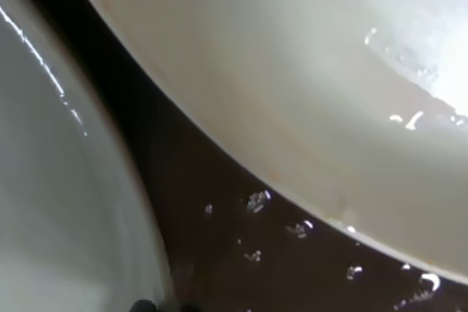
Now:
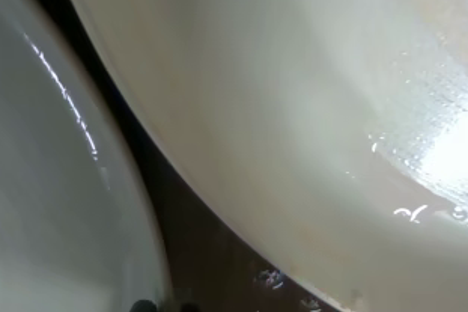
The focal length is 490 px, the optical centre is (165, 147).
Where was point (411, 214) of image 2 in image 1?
[407, 121]
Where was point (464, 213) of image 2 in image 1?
[465, 117]
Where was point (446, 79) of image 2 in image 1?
out of view
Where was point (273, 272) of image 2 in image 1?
[254, 194]
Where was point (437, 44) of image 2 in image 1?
out of view
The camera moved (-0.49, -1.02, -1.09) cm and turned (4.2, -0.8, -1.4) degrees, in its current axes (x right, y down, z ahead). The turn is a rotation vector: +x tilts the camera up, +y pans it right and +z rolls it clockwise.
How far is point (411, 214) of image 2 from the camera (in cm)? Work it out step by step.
Same point in image 1: (407, 121)
Lens distortion: small
Corrected for the turn = (407, 121) rotated by (-4.2, 0.8, 1.4) degrees = (416, 163)
Shift in y = 163 − 214 = -51 px
Pixels from centre = 163 − 147 = 16 px
Depth = (focal length × move down − pixels from centre × move ahead) ÷ shift = (490 × (-1.02) − 16 × (-1.09)) ÷ (-51) = (-499.8 − (-17.44)) ÷ (-51) = -482.36 ÷ (-51) = 9.5 cm
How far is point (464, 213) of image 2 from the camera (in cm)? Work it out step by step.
Same point in image 1: (465, 117)
Lens distortion: small
Corrected for the turn = (465, 117) rotated by (-4.2, 0.8, 1.4) degrees = (474, 160)
Shift in y = 160 − 213 = -53 px
Pixels from centre = 160 − 147 = 13 px
Depth = (focal length × move down − pixels from centre × move ahead) ÷ shift = (490 × (-1.02) − 13 × (-1.09)) ÷ (-53) = (-499.8 − (-14.17)) ÷ (-53) = -485.63 ÷ (-53) = 9.2 cm
